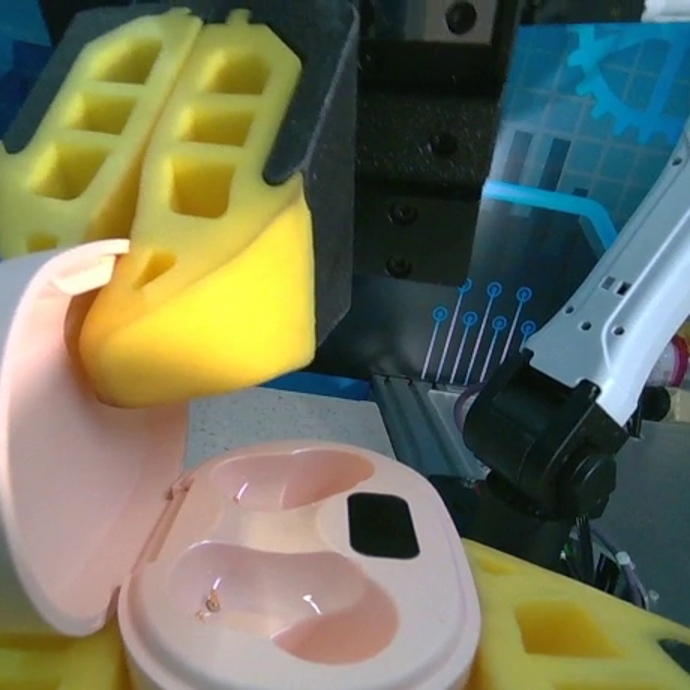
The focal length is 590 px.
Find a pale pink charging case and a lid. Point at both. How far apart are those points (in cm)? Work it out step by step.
Pale pink charging case: pixel (252, 591), depth ≈ 6.8 cm
Lid: pixel (42, 483), depth ≈ 5.9 cm
Gap in the image plane ≈ 2.5 cm
Depth gap = 6.8 − 5.9 = 0.9 cm
Distance = √(gap in the image plane² + depth gap²) = √(2.5² + 0.9²) = 2.7 cm
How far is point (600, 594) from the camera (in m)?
0.07
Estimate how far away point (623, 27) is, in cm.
57.3
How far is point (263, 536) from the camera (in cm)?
7.3
